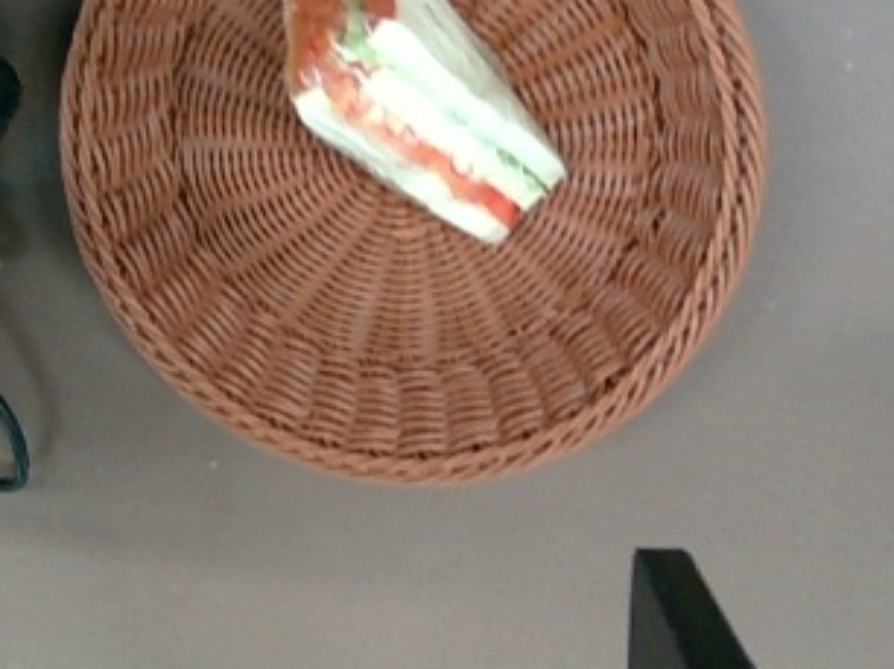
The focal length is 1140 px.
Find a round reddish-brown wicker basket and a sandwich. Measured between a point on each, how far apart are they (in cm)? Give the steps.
Round reddish-brown wicker basket: pixel (211, 270), depth: about 53.8 cm
Sandwich: pixel (413, 86), depth: about 39.3 cm
Gap in the image plane: about 11.8 cm
Depth gap = 53.8 - 39.3 = 14.5 cm
Distance = sqrt(gap in the image plane^2 + depth gap^2) = sqrt(11.8^2 + 14.5^2) = 18.7 cm
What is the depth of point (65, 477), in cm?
59.6
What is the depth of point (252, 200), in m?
0.53
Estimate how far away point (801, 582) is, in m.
0.57
